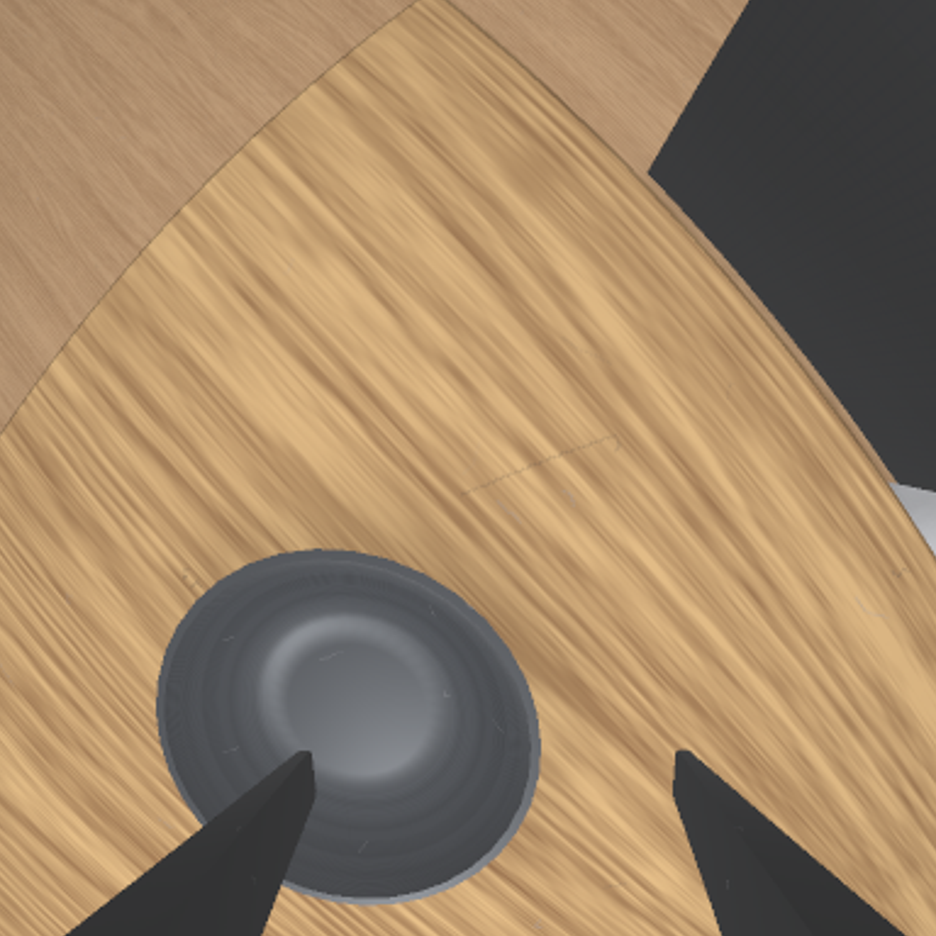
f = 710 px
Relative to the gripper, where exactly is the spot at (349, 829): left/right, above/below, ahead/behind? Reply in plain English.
For the tool tip to get to the spot at (349, 829), move it 5.3 centimetres left, 6.7 centimetres down and 8.6 centimetres forward.
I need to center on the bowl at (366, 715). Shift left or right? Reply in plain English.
Relative to my fingers, the bowl is on my left.
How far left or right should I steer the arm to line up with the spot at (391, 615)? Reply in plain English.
To be in line with the spot at (391, 615), the fingertips should slide 3.4 centimetres left.
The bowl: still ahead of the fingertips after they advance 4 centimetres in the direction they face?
yes
